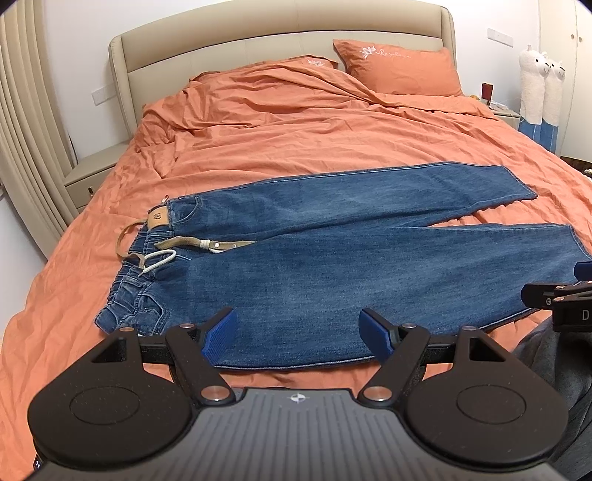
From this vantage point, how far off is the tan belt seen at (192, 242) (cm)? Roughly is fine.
The depth is 46 cm.
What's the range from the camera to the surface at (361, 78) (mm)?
Depth: 1111 mm.
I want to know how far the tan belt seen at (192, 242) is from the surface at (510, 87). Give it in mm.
I get 2295 mm.
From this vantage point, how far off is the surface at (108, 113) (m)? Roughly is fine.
That's 1.18 m.
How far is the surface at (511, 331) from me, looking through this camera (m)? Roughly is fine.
Looks like 0.30 m.
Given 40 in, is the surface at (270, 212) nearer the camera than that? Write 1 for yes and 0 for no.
1
